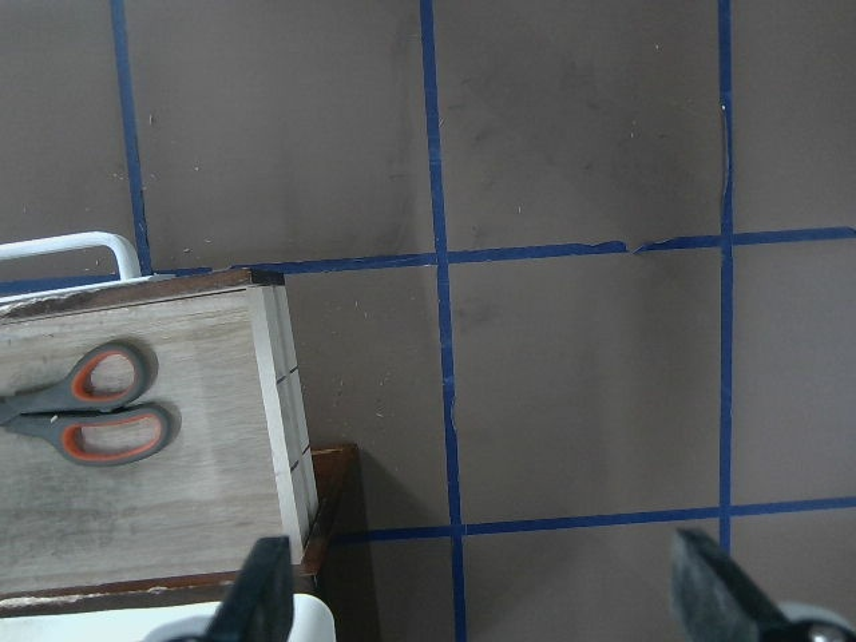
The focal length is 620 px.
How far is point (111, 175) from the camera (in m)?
0.503
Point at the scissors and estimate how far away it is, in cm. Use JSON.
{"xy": [84, 420], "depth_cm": 39.1}
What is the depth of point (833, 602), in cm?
56.3
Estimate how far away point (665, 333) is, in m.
0.527
